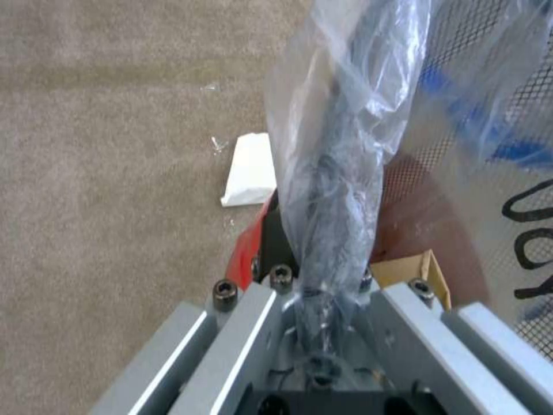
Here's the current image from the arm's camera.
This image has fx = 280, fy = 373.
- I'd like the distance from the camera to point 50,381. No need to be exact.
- 16 in
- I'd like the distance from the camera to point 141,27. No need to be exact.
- 25 in
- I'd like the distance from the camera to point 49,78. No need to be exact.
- 22 in
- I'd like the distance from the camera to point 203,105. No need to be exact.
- 24 in
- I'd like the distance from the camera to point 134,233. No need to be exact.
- 20 in
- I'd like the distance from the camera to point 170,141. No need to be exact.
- 22 in
